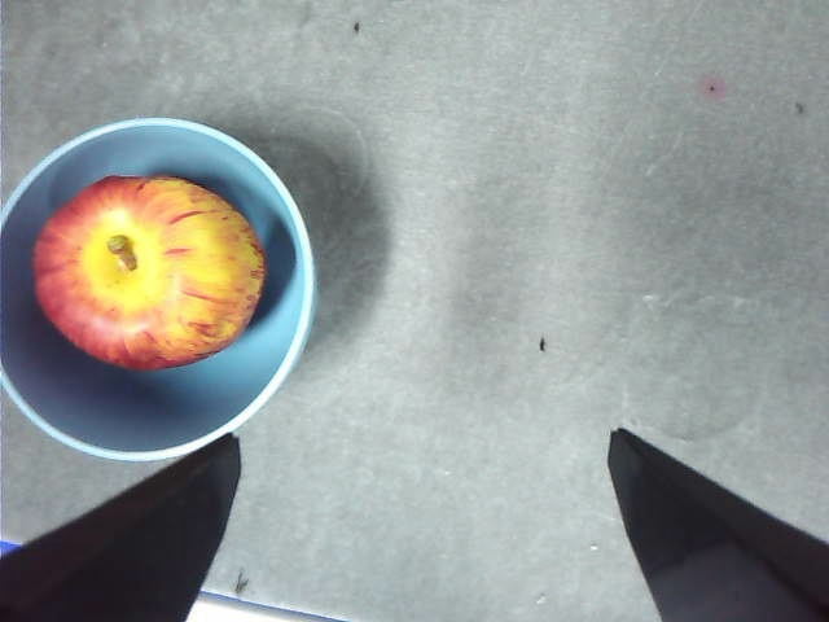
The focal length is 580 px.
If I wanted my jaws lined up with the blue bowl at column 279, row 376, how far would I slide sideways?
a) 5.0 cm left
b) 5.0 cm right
a)
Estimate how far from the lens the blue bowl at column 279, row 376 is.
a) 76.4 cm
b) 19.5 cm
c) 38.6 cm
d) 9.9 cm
b)
